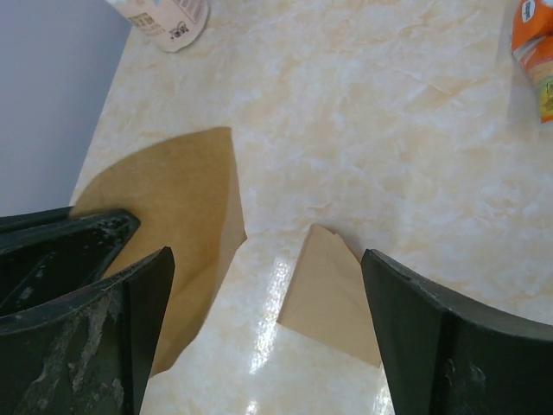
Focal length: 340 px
What's the straight distance from the point at <481, 220> over to the point at <131, 203>? (in cm) -> 29.6 cm
Guess how far the point at <478, 282> is from the lens. (in cm) -> 29.6 cm
how much behind the point at <76, 288> is the point at <481, 220>
(in cm) -> 15.9 cm
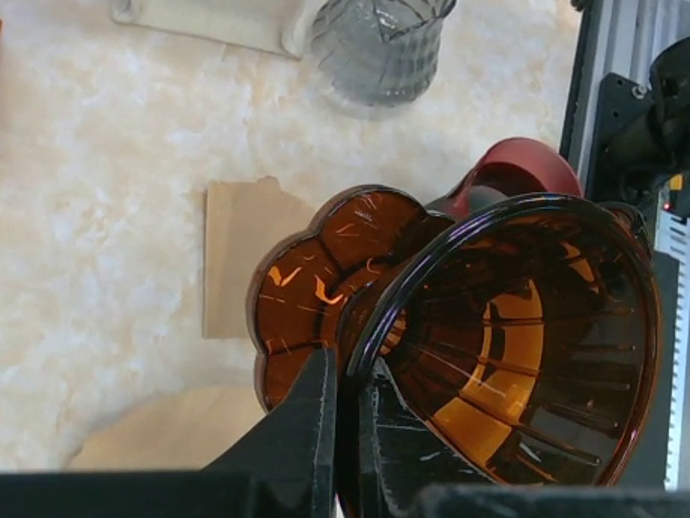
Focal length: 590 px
What's the straight distance from the point at <477, 192> over to the point at <137, 292>? (in cm) -> 23.8 cm
Guess how far the point at <408, 15> is from the lens. (in cm) -> 43.5 cm
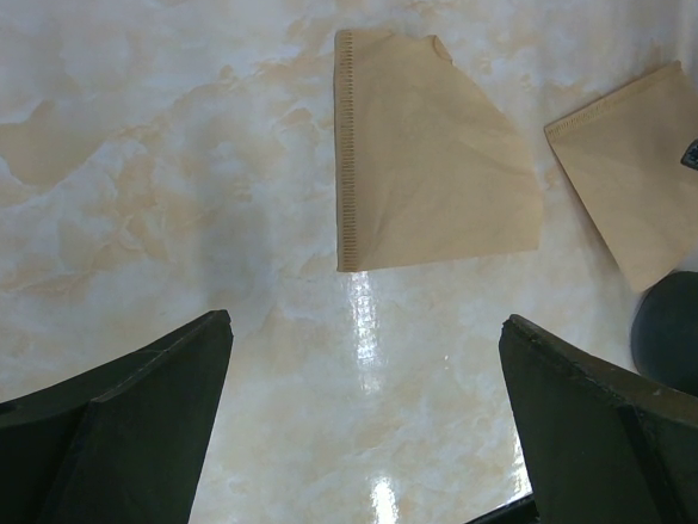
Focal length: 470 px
What's the straight distance from the point at <610, 196> over to the point at <55, 106>? (in cm) -> 28.8 cm
Guess how far the point at <678, 61> is from the lens. (in cm) -> 29.6 cm
